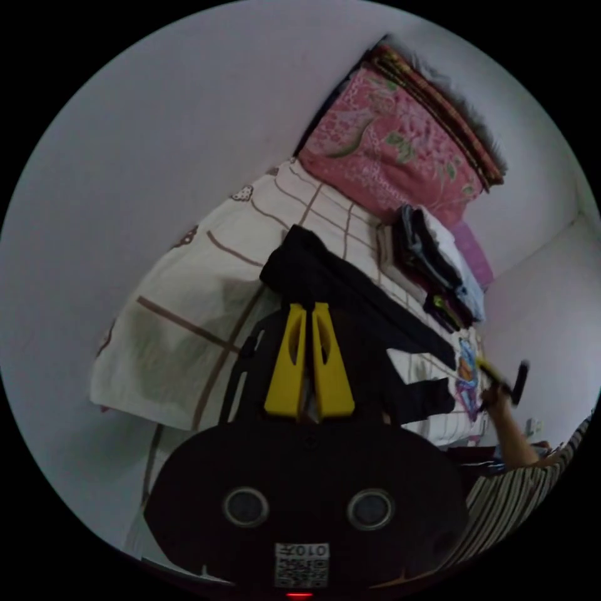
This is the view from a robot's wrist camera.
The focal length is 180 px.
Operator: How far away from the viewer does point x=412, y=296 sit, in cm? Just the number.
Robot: 95.5
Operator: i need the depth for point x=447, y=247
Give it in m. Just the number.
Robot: 0.696
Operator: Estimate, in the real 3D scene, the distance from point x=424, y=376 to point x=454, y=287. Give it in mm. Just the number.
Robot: 517
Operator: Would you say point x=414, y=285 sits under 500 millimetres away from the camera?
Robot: No.
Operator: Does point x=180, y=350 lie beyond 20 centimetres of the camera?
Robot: Yes.
